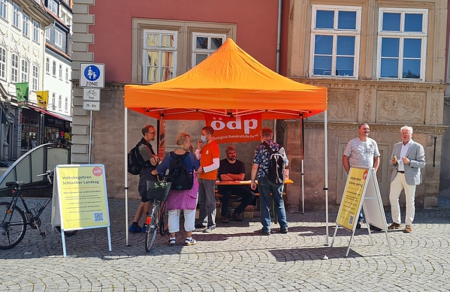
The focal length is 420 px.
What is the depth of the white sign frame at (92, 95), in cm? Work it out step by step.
Endpoints: (83, 94), (100, 94)
True size ≈ 37.4 cm
Size in pixels = 100 - 83 = 17 px
Depth = focal length · true size / size in pixels = 420 · 37.4 / 17 = 924.0 cm
